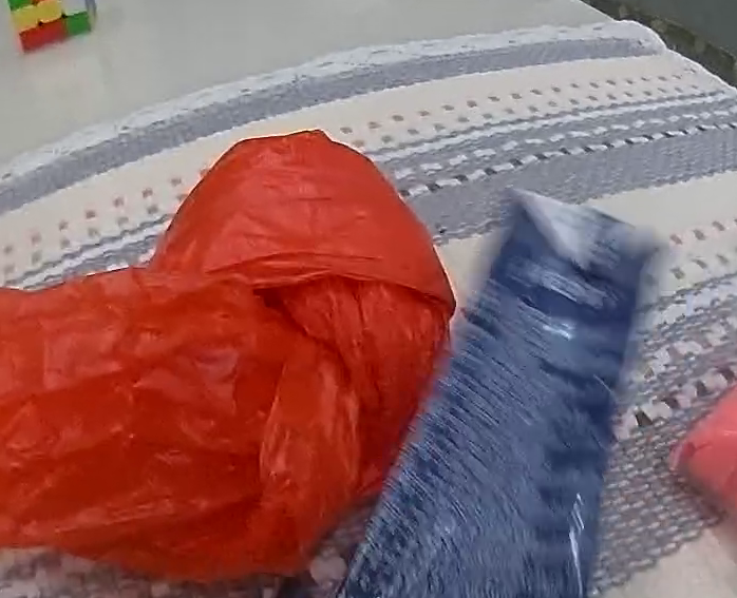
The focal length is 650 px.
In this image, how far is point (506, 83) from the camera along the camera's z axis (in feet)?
1.035

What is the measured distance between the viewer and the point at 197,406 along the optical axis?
12.0 cm

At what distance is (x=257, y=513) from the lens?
0.121m

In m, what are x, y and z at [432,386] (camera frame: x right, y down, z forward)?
(0.011, 0.015, 0.112)

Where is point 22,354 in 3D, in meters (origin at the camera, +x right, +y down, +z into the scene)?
(-0.071, 0.008, 0.119)

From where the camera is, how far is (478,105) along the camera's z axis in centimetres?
29.6

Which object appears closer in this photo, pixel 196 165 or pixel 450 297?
pixel 450 297

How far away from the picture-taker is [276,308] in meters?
0.138

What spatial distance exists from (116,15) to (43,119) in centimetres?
16.6

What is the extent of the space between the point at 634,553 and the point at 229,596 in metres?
0.099

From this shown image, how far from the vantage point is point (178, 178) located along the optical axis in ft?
0.858

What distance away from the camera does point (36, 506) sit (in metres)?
0.110

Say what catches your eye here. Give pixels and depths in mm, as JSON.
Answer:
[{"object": "blue carton", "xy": [486, 535], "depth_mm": 94}, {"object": "red bag", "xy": [158, 399], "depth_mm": 118}, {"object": "colour cube", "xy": [54, 2], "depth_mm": 397}]

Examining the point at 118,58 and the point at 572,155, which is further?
the point at 118,58

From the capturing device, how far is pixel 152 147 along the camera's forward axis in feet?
0.928

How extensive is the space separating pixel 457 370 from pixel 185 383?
0.168 feet

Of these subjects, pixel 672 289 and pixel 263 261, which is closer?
pixel 263 261

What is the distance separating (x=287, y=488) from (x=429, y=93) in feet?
0.771
